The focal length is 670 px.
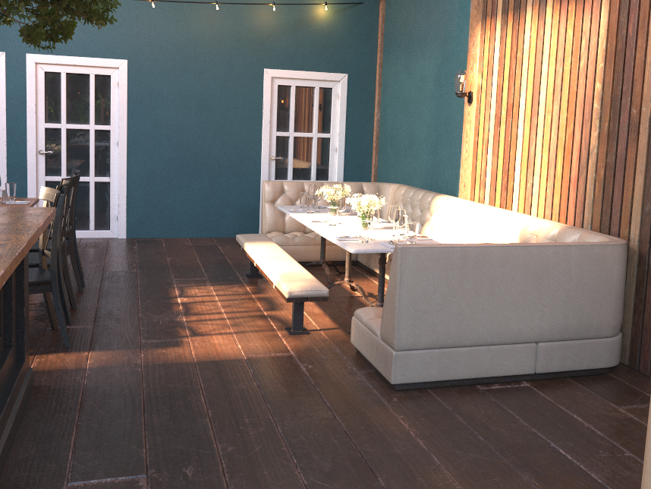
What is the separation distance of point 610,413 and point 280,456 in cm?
189

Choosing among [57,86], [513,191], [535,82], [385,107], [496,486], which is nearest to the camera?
[496,486]

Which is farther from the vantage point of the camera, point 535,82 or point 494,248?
point 535,82

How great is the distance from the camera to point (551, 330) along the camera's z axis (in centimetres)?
416

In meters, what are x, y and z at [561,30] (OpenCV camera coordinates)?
(1.83, -1.65, 5.09)

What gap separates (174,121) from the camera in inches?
330

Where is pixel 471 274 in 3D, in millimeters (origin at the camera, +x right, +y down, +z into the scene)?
(855, 173, 3948)

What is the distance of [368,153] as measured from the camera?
30.1ft

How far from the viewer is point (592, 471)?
10.3ft

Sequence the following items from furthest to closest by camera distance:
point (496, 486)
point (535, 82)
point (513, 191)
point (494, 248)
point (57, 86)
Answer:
1. point (57, 86)
2. point (513, 191)
3. point (535, 82)
4. point (494, 248)
5. point (496, 486)

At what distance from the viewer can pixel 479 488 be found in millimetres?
2951

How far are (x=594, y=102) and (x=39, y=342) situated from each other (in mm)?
4196

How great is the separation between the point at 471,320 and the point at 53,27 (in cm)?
287

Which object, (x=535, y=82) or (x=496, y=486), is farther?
(x=535, y=82)

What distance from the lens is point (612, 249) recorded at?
13.8ft

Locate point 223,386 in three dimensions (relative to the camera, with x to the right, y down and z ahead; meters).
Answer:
(-0.59, 0.81, 3.94)

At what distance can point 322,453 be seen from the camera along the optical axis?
126 inches

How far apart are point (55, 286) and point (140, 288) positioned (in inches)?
66.3

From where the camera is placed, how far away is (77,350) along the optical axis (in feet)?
14.5

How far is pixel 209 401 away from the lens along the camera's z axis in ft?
12.2

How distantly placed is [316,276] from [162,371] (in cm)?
288

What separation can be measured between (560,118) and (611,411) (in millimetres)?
2339

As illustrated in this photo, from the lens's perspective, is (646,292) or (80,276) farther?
(80,276)
